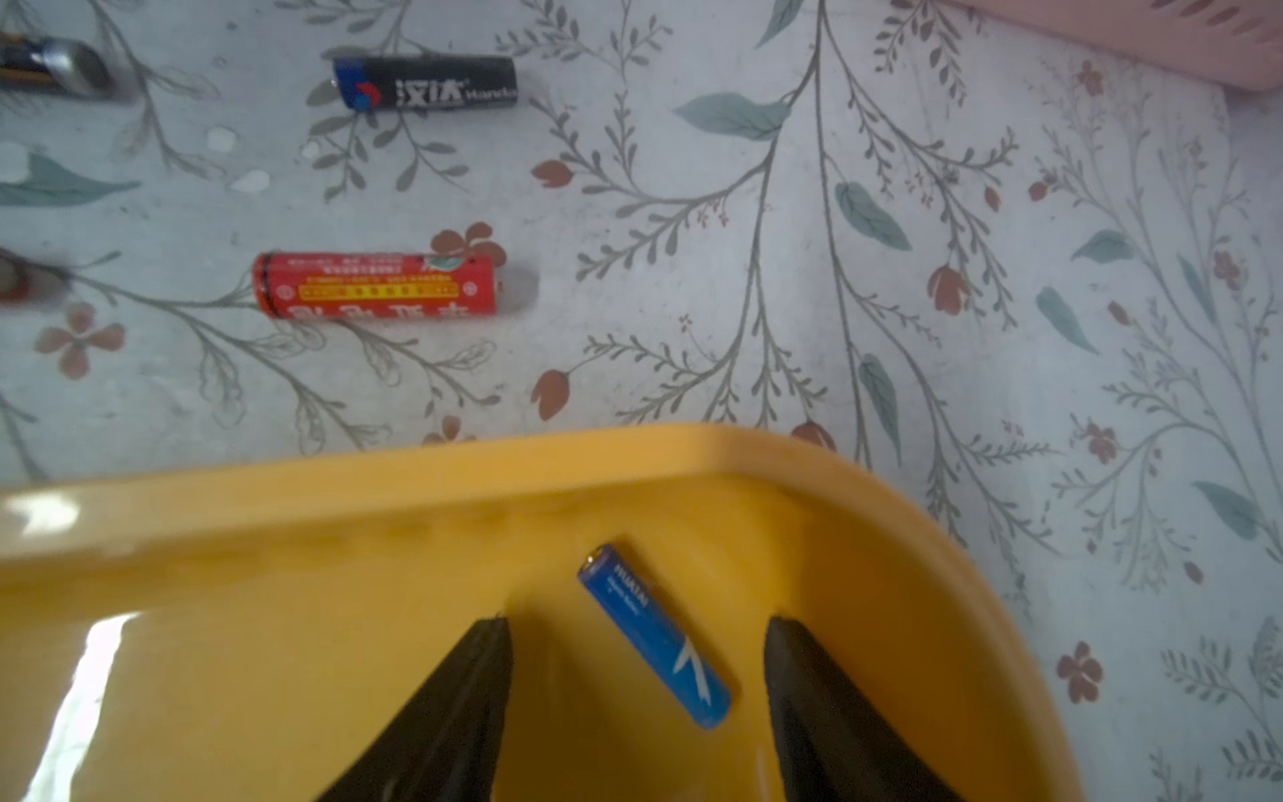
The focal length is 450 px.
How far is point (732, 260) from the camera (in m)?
0.136
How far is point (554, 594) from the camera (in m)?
0.104
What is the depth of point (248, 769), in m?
0.087
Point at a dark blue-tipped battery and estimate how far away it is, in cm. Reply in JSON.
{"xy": [608, 577], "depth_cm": 10.0}
